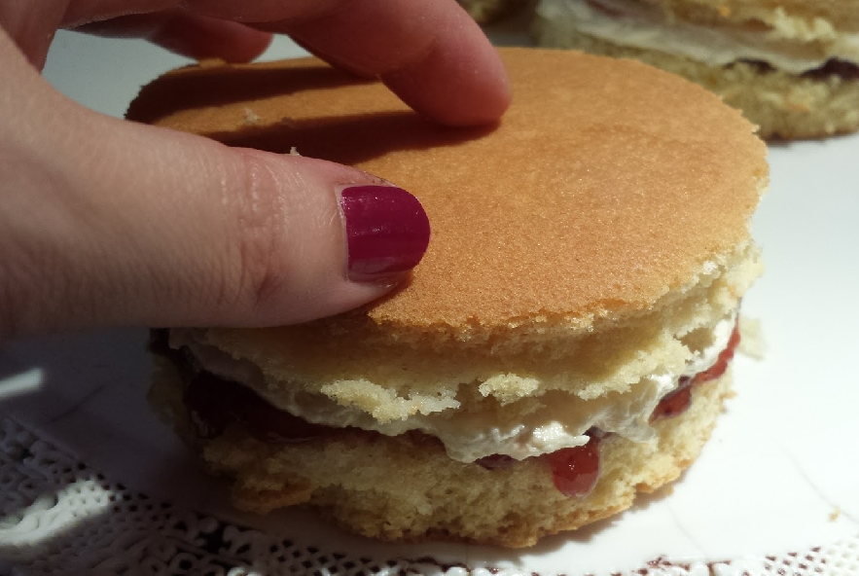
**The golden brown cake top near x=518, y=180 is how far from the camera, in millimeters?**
Approx. 151 millimeters.

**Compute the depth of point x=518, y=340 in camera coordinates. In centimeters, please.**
Approx. 13 centimeters.

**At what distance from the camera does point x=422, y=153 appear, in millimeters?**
Approx. 158 millimeters.

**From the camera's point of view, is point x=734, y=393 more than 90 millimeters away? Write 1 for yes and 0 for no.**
1

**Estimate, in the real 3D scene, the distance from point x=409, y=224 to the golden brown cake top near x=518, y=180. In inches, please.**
Approx. 1 inch.

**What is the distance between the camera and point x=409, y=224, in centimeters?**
Approx. 13 centimeters.

